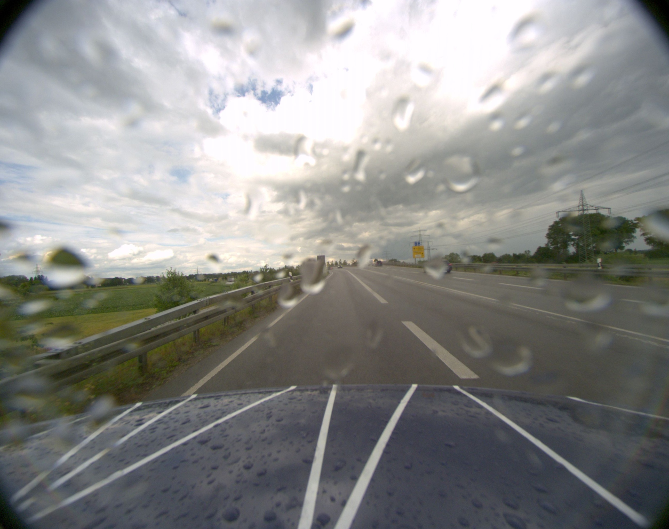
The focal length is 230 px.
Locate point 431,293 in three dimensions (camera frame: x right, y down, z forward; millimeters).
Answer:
(4884, 1325, 11975)

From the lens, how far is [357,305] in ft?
30.5

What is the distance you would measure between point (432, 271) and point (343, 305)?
20.6 meters

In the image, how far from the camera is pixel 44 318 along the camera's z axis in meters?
37.9

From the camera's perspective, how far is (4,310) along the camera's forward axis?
721 cm

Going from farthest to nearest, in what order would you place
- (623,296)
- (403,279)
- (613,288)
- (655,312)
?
(403,279) → (613,288) → (623,296) → (655,312)

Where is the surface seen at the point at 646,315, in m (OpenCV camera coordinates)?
(8.19, 1.27, 6.20)

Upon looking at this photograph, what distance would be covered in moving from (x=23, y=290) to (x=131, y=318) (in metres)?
26.9

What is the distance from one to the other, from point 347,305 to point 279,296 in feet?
12.5

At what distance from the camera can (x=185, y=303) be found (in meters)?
16.9

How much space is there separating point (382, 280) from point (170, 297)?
1646 cm

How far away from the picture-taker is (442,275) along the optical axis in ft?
73.0

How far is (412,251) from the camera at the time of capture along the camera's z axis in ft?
160

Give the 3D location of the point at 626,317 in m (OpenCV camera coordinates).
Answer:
(7.49, 1.28, 6.05)

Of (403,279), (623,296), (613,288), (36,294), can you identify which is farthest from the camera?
(403,279)

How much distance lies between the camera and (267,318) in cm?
780

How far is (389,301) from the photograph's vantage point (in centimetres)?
1008

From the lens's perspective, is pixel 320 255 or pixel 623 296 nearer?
pixel 623 296

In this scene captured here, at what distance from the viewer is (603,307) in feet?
24.1

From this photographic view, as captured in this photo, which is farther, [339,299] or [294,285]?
[294,285]

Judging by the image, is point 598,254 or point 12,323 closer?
point 12,323

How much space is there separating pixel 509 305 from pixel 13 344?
631 inches

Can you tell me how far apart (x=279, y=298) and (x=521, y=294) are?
10.8 metres
